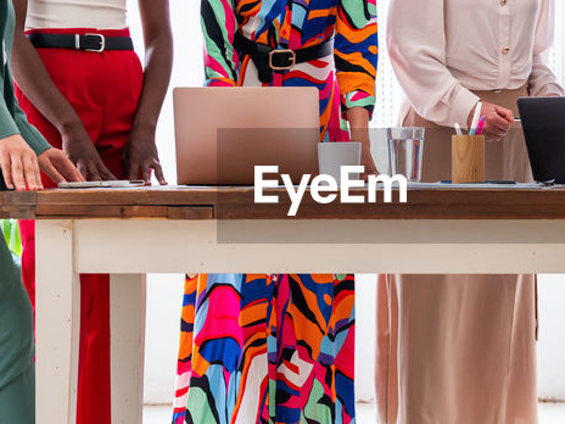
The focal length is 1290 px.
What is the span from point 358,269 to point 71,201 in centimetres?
48

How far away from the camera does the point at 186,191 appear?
2.15m

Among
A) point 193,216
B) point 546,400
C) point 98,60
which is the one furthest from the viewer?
point 546,400

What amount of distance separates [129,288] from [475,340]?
795mm

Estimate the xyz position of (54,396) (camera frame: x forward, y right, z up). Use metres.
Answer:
(2.28, -0.38, -0.31)

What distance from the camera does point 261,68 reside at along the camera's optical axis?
301 cm

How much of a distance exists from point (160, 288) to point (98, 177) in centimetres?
250

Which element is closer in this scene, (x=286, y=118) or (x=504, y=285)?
(x=286, y=118)

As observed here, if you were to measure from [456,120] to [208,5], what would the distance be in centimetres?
62

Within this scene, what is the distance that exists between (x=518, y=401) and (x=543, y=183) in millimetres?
870

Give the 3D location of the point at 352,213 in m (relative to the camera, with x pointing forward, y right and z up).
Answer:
(2.12, 0.11, 0.00)

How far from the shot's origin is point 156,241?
7.29ft

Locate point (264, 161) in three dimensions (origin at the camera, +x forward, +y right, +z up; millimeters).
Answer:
(2250, -29, 87)

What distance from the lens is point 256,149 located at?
2.25 metres

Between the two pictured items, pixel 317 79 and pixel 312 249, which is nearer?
pixel 312 249

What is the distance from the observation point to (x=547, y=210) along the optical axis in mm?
2047

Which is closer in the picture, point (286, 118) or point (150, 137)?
point (286, 118)

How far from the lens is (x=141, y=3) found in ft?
10.2

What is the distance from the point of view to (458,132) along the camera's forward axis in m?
2.88

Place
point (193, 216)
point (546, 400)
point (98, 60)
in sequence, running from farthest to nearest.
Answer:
point (546, 400) > point (98, 60) > point (193, 216)

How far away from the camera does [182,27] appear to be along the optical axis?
17.4ft

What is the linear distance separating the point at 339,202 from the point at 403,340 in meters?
0.97

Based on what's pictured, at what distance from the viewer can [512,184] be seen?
2.31m
